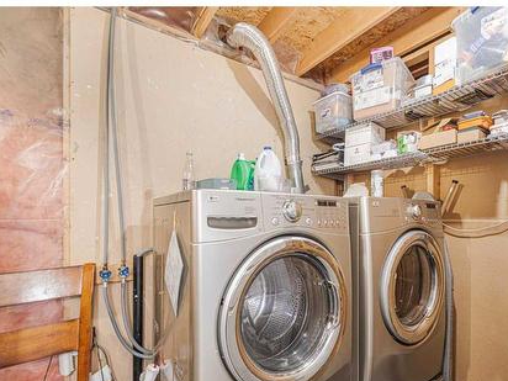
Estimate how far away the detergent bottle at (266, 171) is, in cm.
124.3
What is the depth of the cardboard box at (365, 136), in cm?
175.6
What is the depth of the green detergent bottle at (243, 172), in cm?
126.5
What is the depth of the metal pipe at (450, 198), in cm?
166.3
